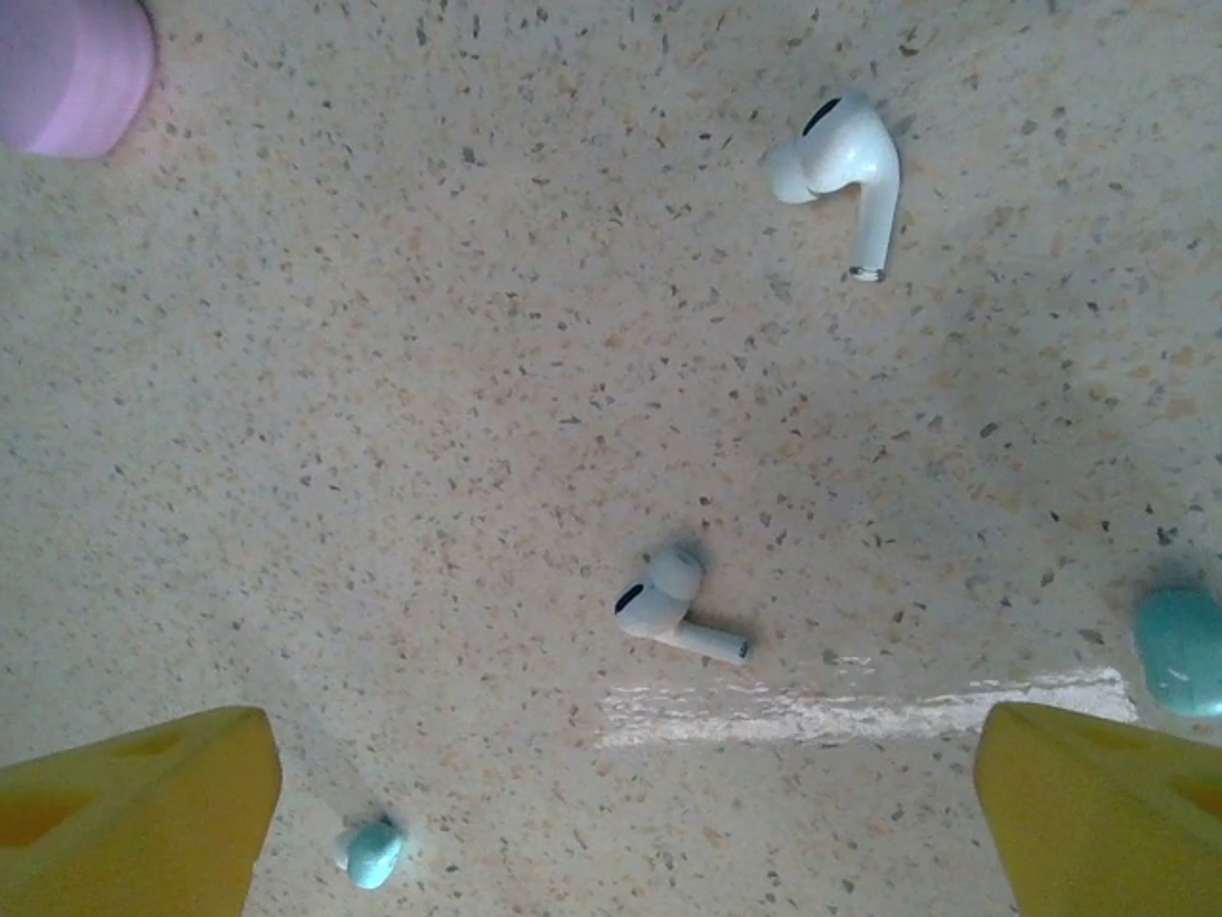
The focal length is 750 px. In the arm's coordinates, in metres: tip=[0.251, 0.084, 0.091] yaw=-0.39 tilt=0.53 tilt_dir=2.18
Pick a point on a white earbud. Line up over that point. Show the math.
White earbud: at (680, 616)
Where the gripper would land: (786, 562)
Error right in the picture ≈ -0.023 m
Error up in the picture ≈ -0.014 m
Picture right, in the arm's axes = (cos(yaw), sin(yaw)) = (cos(-0.39), sin(-0.39)) = (0.925, -0.380)
Picture up, in the arm's axes = (-sin(yaw), cos(yaw)) = (0.380, 0.925)
Move = error right × picture right + error up × picture up = -0.023 × (0.925, -0.380) + (-0.014) × (0.380, 0.925) = (-0.027, -0.004) m
Goal = tip + move = (0.251, 0.084) + (-0.027, -0.004) = (0.224, 0.080) m
Distance to move = √((-0.027)² + (-0.004)²) = 0.027 m
Lined up to begin with (within 0.02 m)? 0.027 ≥ 0.02, so no
